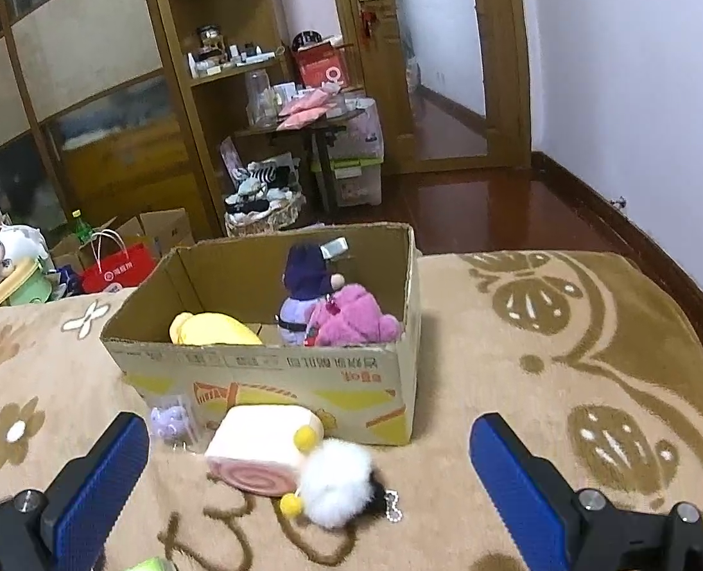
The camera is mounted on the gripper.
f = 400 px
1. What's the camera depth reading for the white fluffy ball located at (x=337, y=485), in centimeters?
The depth is 22.0 cm.
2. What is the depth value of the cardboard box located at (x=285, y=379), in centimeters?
Estimated at 25.4 cm.
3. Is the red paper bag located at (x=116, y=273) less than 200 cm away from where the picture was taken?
Yes
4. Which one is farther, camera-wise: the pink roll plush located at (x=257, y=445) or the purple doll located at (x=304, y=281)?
The purple doll.
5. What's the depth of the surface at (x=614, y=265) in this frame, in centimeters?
Its depth is about 46.7 cm.
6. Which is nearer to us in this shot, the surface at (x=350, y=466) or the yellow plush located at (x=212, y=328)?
Going with the surface at (x=350, y=466).
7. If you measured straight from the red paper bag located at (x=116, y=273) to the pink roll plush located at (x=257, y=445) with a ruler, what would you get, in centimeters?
It comes to 98.5 cm.
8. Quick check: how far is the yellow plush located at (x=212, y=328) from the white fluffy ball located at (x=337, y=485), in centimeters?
18.6 cm
